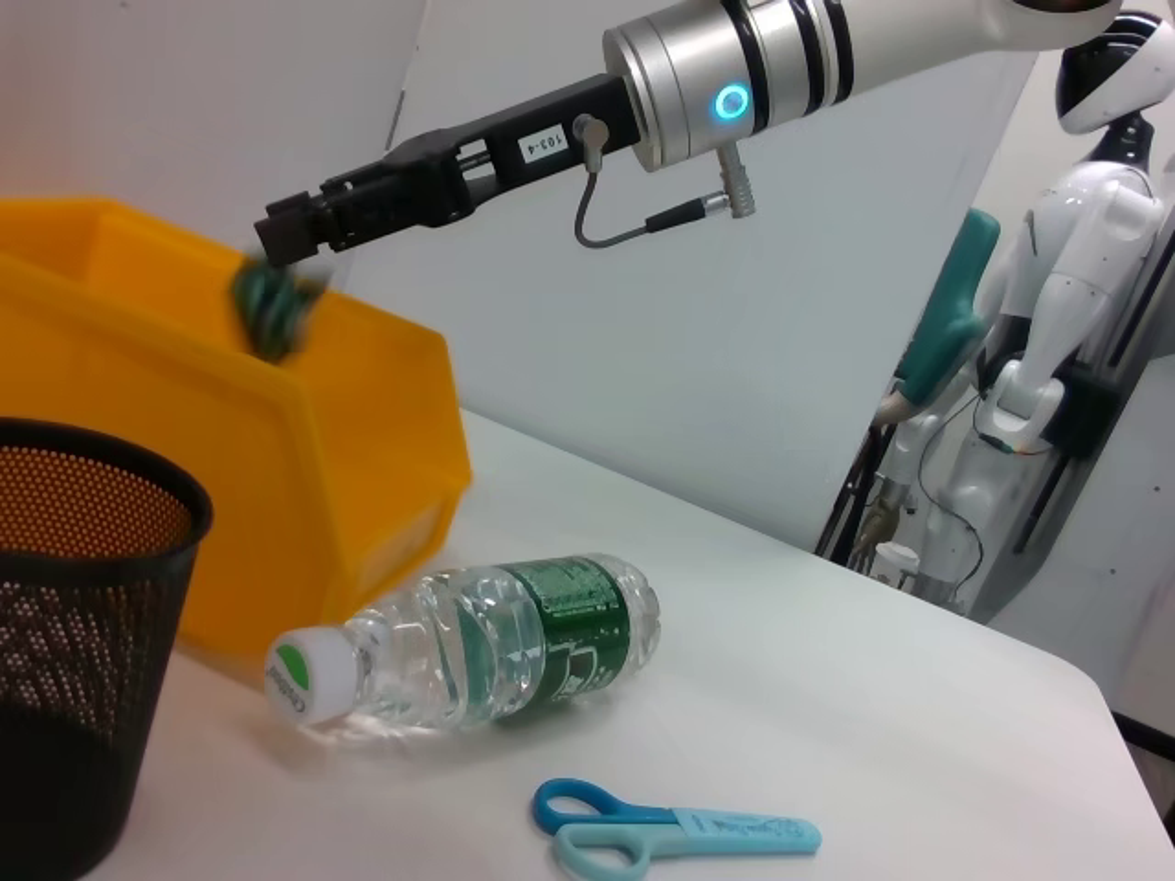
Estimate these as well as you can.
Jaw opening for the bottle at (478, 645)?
6.1 centimetres
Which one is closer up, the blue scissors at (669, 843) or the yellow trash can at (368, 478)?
the blue scissors
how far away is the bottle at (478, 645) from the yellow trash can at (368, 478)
13.6 centimetres
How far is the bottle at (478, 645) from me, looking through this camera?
41.7 centimetres
